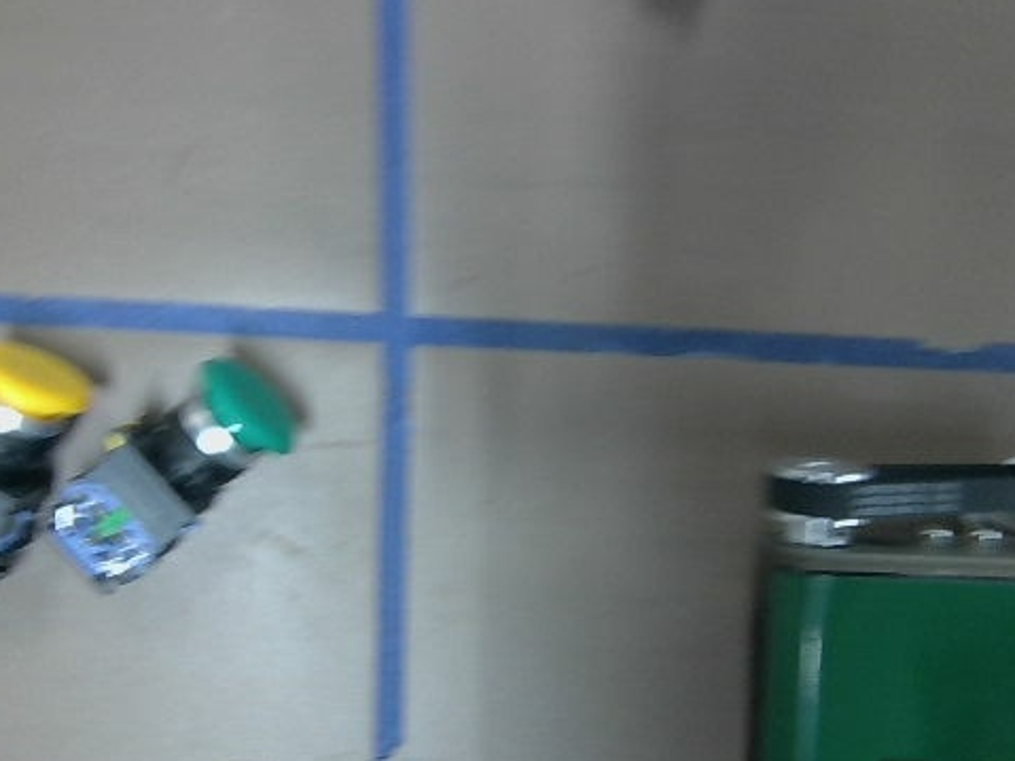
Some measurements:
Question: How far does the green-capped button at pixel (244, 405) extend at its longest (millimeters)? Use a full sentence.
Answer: Physically, the green-capped button at pixel (244, 405) is about 40 mm in length.

